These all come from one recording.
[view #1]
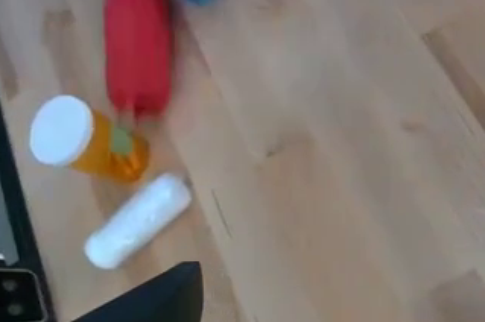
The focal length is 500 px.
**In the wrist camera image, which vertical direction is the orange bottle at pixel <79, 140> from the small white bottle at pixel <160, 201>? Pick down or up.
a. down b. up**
b

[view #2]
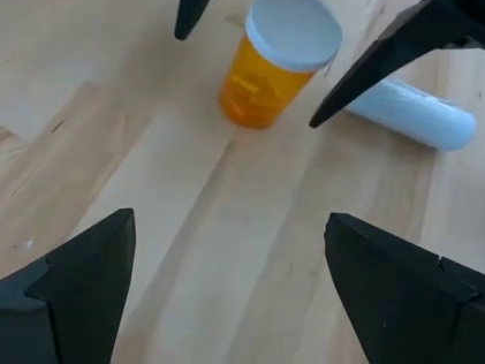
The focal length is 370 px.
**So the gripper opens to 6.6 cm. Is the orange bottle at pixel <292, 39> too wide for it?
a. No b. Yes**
a

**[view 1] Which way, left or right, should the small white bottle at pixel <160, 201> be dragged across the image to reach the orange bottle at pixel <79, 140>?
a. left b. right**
a

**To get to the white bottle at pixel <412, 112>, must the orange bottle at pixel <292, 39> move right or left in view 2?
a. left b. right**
b

